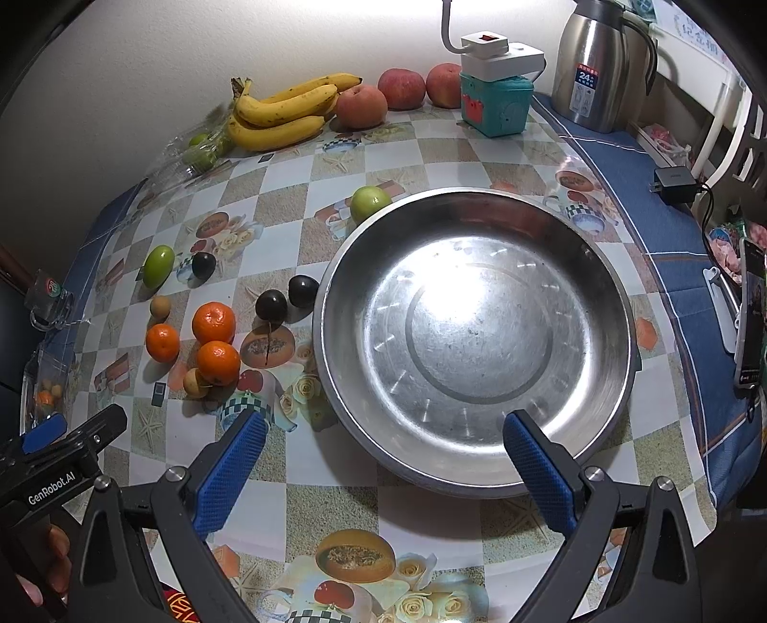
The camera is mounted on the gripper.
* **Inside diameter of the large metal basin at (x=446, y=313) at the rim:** 22.5 cm
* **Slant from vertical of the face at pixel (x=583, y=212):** 90°
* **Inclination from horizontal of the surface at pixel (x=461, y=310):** 1°
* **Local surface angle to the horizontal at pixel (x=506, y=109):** 88°
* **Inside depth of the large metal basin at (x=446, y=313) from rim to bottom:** 3.1 cm
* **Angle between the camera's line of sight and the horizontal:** 62°
